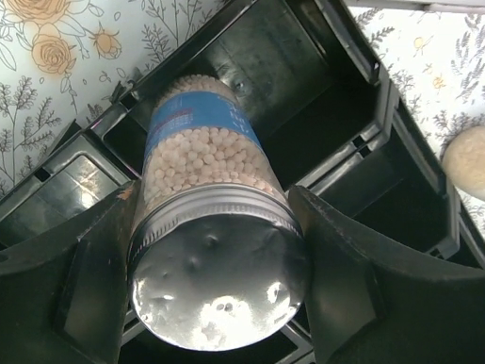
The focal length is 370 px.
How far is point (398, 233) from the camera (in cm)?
29.9
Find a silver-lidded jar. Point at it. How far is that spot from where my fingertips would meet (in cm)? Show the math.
Where the fingertips would meet: at (216, 193), depth: about 14.9 cm
Silver-lidded jar: at (219, 258), depth: about 10.5 cm
Forward = object depth - fingertip depth = 10.5 - 14.9 = -4.4 cm
Right of the fingertips: about 0.1 cm
Down from the fingertips: about 1.3 cm
Total distance = sqrt(forward^2 + right^2 + down^2) = sqrt((-4.4)^2 + 0.1^2 + 1.3^2) = 4.6 cm
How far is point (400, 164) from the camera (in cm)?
30.8
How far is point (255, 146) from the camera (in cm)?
15.0
